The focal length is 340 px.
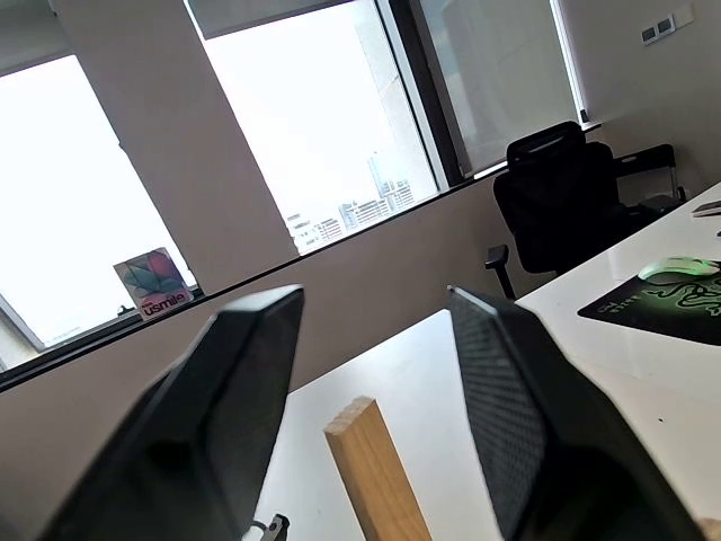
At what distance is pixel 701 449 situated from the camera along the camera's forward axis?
13.85 inches

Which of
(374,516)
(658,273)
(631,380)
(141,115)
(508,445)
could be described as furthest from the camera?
(141,115)

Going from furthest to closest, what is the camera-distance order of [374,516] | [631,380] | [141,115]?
[141,115] → [631,380] → [374,516]

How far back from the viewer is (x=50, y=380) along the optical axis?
57.65 inches

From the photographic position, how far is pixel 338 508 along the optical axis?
465 millimetres

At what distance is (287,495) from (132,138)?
1.674 meters

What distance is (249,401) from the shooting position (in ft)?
0.232

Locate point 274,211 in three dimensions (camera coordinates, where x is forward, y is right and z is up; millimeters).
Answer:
(1746, -476, 382)

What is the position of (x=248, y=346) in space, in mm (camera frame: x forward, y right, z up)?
(70, -24, -12)

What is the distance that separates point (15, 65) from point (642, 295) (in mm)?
2497

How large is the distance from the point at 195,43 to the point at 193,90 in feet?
0.683

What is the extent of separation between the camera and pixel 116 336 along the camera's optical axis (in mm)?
1540

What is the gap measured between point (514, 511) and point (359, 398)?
6.92 inches

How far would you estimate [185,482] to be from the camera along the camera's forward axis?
0.190ft

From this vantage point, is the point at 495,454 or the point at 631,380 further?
the point at 631,380

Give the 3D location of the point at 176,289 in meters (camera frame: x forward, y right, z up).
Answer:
(1.670, -0.933, -0.015)

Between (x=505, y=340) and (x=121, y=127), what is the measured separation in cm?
194.7

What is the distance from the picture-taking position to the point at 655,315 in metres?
0.594

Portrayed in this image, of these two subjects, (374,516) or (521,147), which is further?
(521,147)

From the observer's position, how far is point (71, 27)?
4.581ft

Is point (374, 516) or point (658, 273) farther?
point (658, 273)

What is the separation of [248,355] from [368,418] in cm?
17.5

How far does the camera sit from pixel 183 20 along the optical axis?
1.529 m
